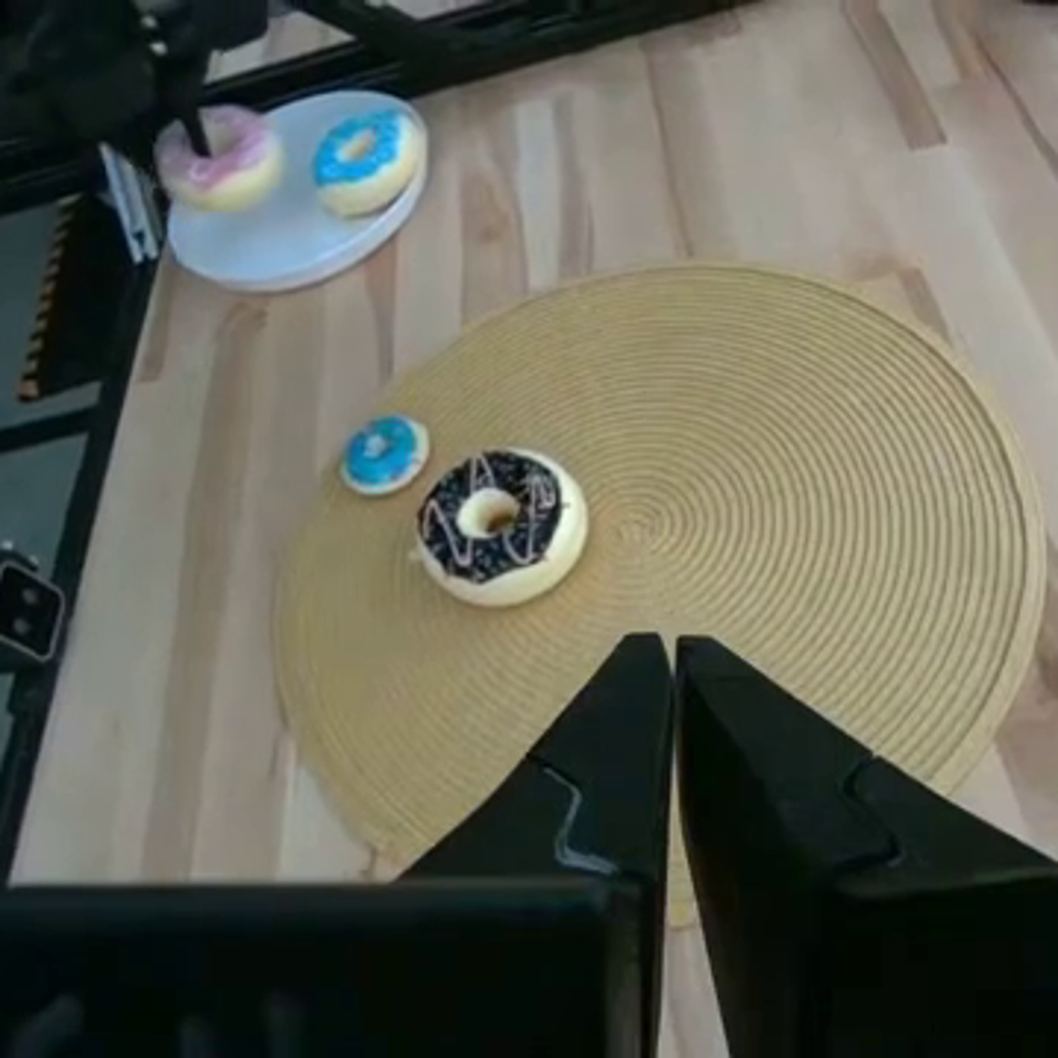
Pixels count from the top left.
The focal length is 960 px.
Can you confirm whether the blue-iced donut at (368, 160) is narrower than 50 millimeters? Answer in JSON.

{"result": false}

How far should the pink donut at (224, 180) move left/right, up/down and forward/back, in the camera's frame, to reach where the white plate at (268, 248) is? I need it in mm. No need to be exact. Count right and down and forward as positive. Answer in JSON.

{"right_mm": 13, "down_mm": 30, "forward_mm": 45}

